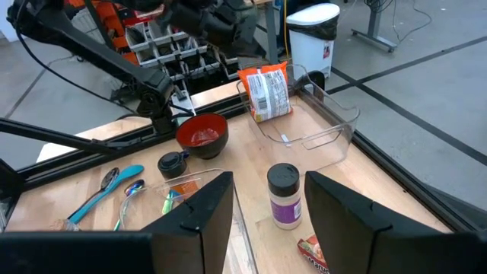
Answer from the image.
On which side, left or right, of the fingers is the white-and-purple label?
Right
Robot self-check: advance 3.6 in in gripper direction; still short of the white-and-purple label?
Yes
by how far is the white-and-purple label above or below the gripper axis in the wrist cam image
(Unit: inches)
7 in down
